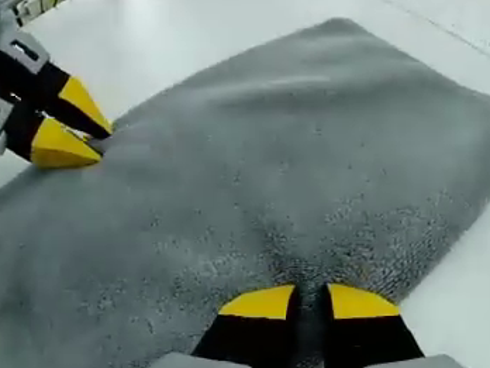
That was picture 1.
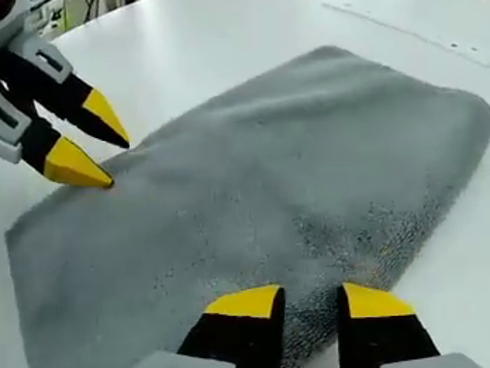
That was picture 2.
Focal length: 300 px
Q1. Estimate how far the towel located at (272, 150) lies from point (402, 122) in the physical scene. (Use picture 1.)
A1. 8.0 cm

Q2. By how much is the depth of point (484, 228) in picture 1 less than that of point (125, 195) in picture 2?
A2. 5.6 cm

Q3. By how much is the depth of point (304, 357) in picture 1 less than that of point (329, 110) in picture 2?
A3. 9.7 cm

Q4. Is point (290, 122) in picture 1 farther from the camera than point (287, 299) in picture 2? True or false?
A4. true

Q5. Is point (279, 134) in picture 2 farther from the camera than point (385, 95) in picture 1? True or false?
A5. true

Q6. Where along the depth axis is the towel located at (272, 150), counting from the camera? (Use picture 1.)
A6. 15.9 cm

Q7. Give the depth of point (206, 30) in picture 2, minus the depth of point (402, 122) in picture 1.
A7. 23.6 cm

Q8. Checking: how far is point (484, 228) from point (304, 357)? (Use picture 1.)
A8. 12.2 cm

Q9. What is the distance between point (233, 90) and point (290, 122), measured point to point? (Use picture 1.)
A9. 5.0 cm

